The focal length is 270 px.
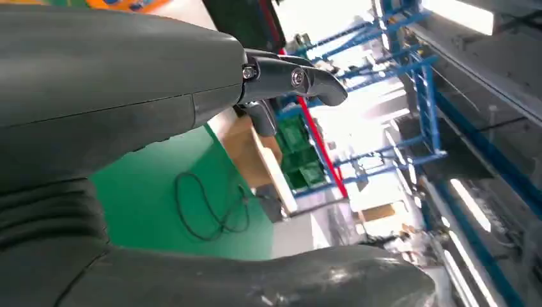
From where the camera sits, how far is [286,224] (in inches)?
80.31

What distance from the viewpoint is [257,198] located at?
1072 mm
